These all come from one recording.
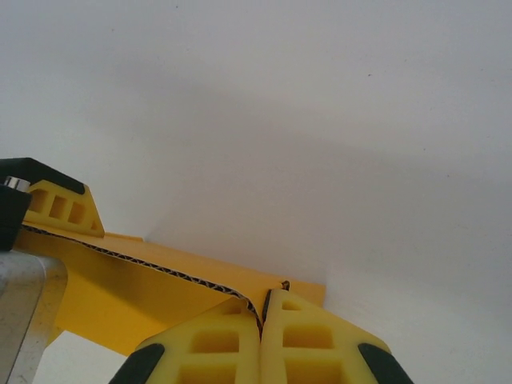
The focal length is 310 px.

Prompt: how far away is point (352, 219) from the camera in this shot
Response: 208 mm

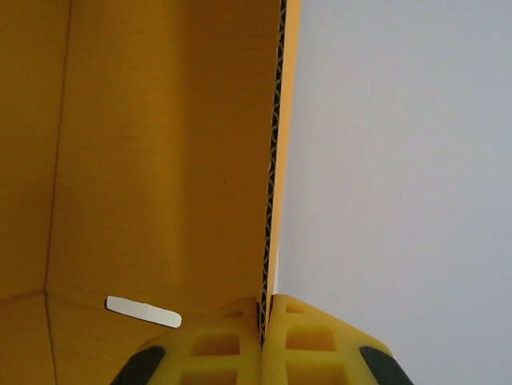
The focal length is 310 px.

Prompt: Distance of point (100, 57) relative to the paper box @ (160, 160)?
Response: 39 mm

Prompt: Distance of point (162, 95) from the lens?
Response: 94 mm

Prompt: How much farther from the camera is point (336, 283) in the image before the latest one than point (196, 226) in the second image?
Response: 106 mm

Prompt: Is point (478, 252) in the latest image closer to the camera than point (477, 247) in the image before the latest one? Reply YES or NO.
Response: NO

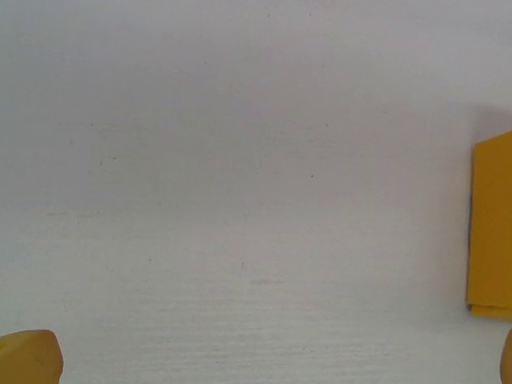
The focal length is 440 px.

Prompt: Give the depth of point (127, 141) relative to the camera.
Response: 224 mm

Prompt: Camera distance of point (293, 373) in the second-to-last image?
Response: 59 mm

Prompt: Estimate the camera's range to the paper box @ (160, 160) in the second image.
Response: 97 mm

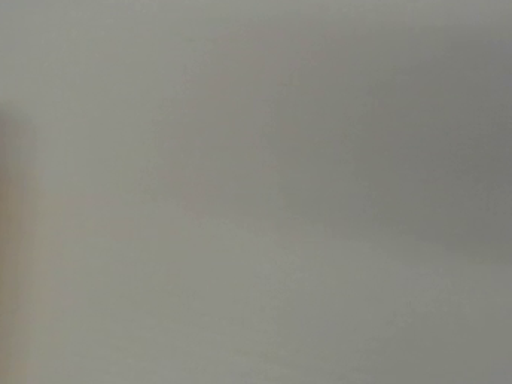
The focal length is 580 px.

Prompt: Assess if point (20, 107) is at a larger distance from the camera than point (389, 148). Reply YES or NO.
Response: YES

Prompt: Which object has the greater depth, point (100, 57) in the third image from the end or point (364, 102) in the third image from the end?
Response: Point (364, 102) in the third image from the end

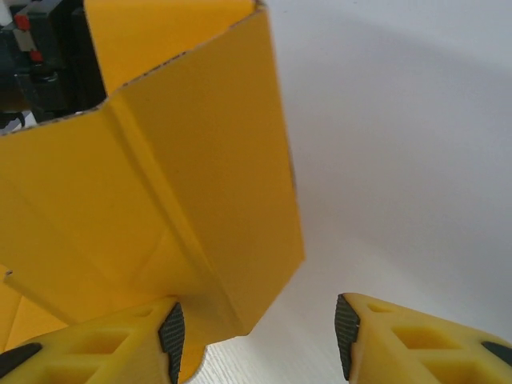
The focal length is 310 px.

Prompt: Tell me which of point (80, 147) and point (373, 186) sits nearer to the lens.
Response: Point (80, 147)

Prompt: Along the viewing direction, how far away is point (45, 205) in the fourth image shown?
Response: 273 mm

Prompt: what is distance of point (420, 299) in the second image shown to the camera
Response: 453 mm

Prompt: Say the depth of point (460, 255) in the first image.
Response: 182 mm

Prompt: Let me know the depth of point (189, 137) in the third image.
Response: 233 mm

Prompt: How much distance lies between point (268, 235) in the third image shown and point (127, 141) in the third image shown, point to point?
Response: 87 mm

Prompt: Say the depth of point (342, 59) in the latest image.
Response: 304 mm

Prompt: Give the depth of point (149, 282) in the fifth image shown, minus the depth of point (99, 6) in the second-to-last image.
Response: -201 mm

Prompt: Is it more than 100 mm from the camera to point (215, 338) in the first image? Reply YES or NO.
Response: NO

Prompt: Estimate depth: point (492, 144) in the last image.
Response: 215 mm

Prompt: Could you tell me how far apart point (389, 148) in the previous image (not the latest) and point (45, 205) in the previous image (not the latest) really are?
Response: 159 mm

